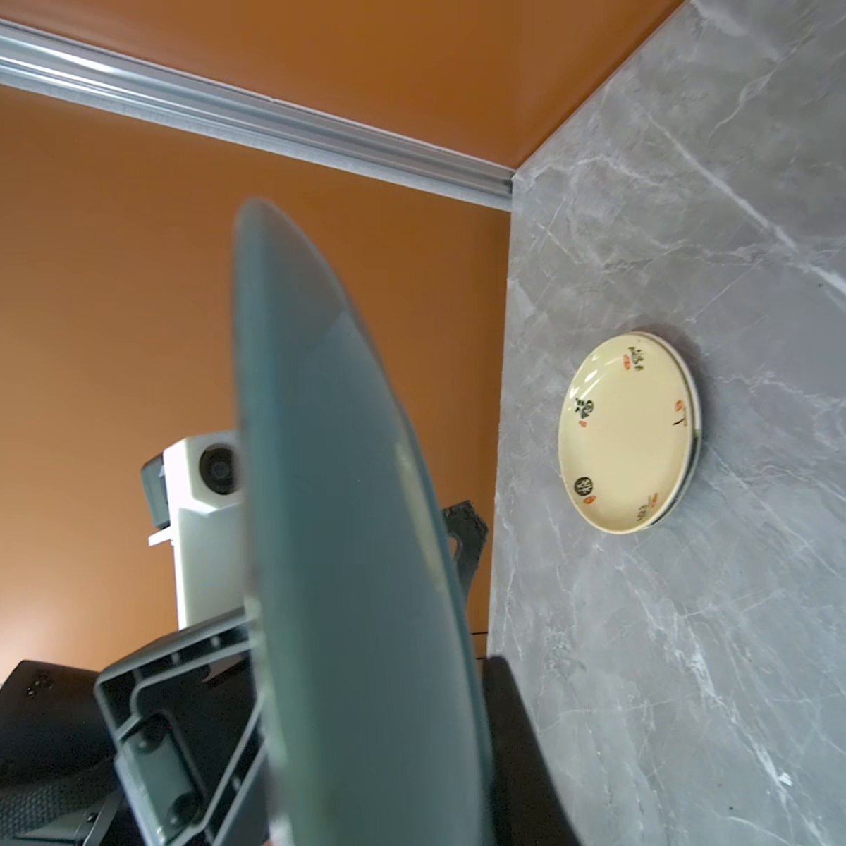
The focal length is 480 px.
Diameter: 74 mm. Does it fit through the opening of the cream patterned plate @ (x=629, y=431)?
yes
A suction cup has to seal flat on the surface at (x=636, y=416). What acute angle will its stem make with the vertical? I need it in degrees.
3°
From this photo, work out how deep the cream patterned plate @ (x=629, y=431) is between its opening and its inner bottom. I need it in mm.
17 mm
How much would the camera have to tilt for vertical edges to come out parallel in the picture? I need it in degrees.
17°
